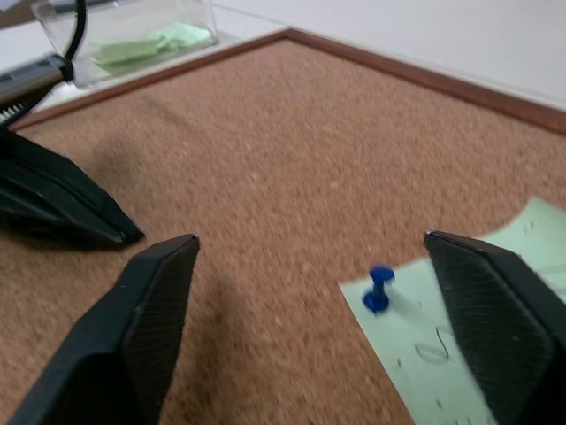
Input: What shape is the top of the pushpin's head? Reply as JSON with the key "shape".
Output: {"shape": "round"}
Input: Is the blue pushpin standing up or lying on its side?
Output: The blue pushpin is standing upright.
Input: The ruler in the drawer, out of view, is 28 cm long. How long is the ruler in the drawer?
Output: The ruler in the drawer is 28 cm long.
Input: What's the camera's distance to the blue pushpin located at x=379, y=289? Give it in m.
Output: roughly 0.098 meters
Input: From this vantage point, how far off is the spot at x=428, y=166? Give it in m.
Output: roughly 0.147 meters
Input: At what distance from the camera does the spot at x=292, y=141 appear? Give it in m.
Output: roughly 0.174 meters
Input: Depth-wise, which is further back, the spot at x=361, y=327 or the spot at x=122, y=285?
Output: the spot at x=361, y=327
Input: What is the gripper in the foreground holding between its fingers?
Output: Nothing
